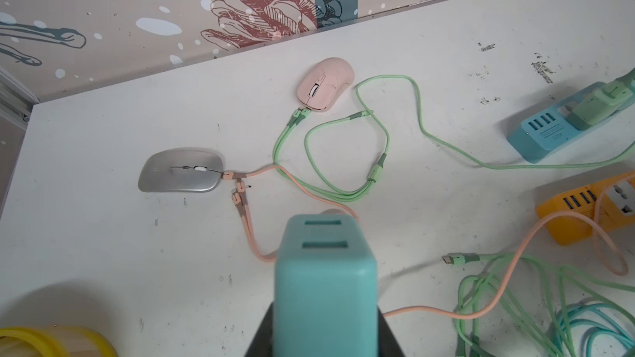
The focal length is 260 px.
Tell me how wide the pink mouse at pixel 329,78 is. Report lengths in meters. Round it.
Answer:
Around 0.06 meters
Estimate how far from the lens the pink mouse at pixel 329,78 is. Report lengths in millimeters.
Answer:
Around 391 millimeters
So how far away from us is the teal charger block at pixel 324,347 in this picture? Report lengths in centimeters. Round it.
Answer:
Around 6 centimeters
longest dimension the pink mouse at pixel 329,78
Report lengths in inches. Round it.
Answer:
Around 4 inches
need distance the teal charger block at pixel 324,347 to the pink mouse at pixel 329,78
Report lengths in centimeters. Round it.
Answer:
Around 37 centimeters
